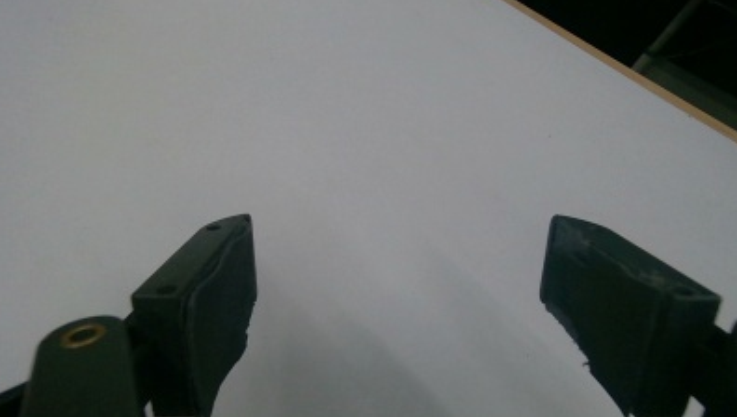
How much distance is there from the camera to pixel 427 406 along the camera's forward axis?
118 millimetres

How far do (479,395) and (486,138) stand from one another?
139mm

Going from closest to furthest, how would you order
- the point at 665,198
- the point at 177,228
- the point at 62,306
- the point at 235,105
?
the point at 62,306 < the point at 177,228 < the point at 235,105 < the point at 665,198

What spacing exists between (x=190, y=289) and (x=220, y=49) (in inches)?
7.10

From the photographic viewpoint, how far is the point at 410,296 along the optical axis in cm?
14.2

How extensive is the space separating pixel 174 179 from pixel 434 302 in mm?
104

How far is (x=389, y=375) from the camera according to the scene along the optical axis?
0.121 meters

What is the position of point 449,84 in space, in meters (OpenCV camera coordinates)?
(0.050, -0.076, 0.251)

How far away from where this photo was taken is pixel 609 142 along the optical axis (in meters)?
0.259

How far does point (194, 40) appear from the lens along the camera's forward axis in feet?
0.682

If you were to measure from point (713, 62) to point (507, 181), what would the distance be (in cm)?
162.6

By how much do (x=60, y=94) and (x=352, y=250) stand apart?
0.132 metres

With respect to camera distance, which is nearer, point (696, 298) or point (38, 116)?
point (696, 298)

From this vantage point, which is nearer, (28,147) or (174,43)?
(28,147)

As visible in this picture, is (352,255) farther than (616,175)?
No

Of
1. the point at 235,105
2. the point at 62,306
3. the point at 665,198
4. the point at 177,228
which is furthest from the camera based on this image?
the point at 665,198

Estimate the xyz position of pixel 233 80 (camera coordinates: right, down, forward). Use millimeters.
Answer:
(-65, -61, 193)

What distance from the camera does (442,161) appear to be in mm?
197

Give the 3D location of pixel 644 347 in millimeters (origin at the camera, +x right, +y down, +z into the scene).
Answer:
(47, 23, 68)

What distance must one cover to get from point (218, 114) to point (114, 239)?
0.073m

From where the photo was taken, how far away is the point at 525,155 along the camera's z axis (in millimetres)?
222

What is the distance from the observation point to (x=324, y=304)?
13.0 cm

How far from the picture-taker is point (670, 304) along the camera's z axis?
0.065 meters
